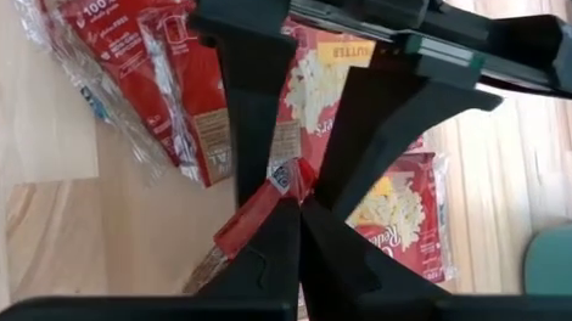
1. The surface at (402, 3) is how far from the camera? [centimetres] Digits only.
10.7
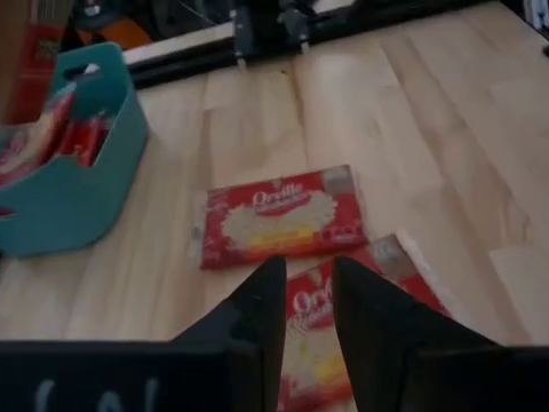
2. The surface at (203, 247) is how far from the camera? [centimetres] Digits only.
37.9
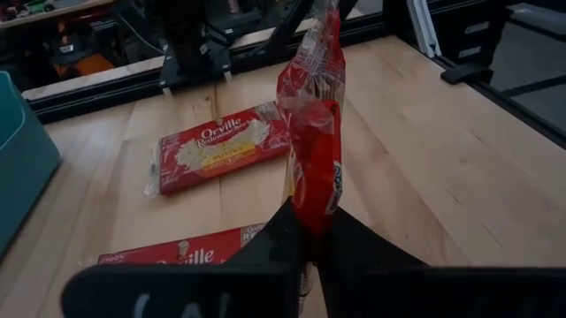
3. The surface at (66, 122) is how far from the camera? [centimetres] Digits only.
47.6
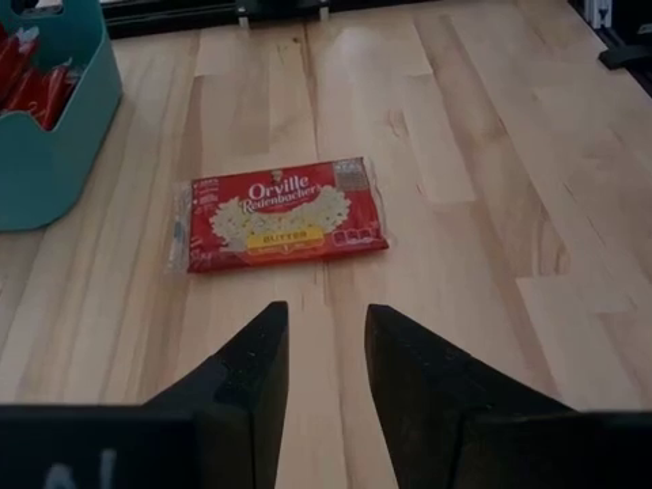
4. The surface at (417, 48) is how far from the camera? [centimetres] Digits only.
53.0
